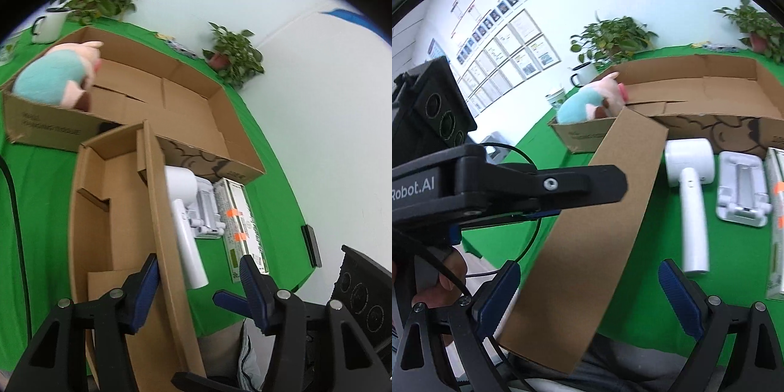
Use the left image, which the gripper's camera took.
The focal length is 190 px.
Say the depth of the large open carton at (214, 99).
a. 104 mm b. 226 mm c. 48 mm d. 490 mm
-> d
How far away does pixel (335, 323) sit from the point where this was shot?
a. 10 mm b. 5 mm c. 21 mm d. 44 mm
-> d
Ranking pixel (289, 186) and the small cardboard box at (121, 217) by distance from the camera, which comes out farther?
a. pixel (289, 186) b. the small cardboard box at (121, 217)
-> a
Pixel (131, 132) closer than 92 mm to the lens?
a. Yes b. No
-> b
How far into the scene is pixel (313, 310), counting from the camera?
a. 58 mm b. 106 mm
-> a
Tell me the distance from the camera to pixel (141, 98).
a. 304 mm b. 827 mm c. 184 mm d. 501 mm
-> a
Give the depth of pixel (182, 210) relative to the camera.
a. 205 mm b. 336 mm
-> a
